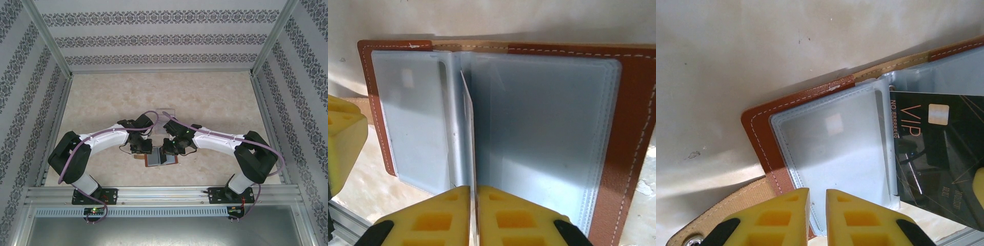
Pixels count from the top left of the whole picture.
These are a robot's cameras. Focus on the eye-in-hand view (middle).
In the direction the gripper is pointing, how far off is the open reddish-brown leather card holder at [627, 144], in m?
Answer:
About 0.008 m.
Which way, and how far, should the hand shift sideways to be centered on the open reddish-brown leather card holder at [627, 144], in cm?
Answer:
6.3 cm right.
